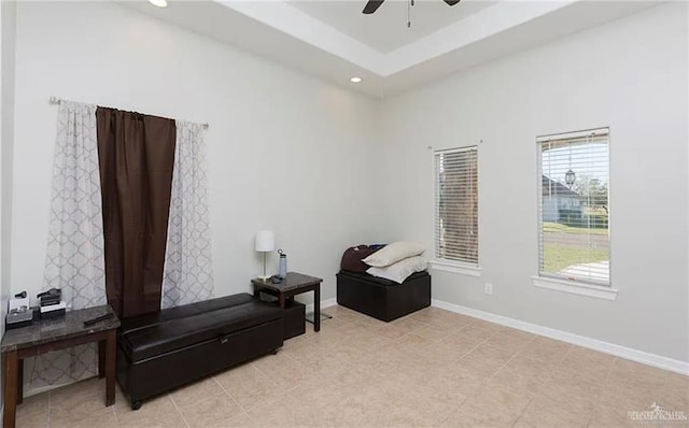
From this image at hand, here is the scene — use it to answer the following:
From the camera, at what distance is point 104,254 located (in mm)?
2611

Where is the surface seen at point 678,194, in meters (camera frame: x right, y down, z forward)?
(2.70, -0.16, 2.63)

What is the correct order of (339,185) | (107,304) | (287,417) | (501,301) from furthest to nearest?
(339,185) > (501,301) > (107,304) > (287,417)

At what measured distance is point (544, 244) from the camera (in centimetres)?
344

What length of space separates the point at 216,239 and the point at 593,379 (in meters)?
3.47

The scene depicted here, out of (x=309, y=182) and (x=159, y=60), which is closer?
(x=159, y=60)

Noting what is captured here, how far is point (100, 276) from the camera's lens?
8.51 ft

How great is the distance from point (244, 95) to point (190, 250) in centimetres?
173

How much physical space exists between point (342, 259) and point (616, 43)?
3593 millimetres

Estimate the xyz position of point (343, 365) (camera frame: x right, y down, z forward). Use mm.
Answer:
(-5, 1283, 2768)

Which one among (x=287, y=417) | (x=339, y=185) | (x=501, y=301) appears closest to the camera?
(x=287, y=417)

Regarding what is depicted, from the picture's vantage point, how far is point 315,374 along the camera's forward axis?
103 inches

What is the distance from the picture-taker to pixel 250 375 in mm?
2594

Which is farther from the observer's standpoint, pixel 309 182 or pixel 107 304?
pixel 309 182

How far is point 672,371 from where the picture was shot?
2.63m

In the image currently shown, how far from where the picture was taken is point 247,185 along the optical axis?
354 cm

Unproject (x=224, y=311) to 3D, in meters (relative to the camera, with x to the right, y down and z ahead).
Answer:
(-1.04, 0.84, 2.82)

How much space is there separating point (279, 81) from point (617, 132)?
11.3 feet

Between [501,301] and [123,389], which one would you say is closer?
[123,389]

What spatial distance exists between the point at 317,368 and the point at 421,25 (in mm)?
3595

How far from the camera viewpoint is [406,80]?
4.30 meters

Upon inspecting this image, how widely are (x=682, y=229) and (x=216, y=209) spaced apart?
4.07 meters

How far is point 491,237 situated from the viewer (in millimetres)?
3781
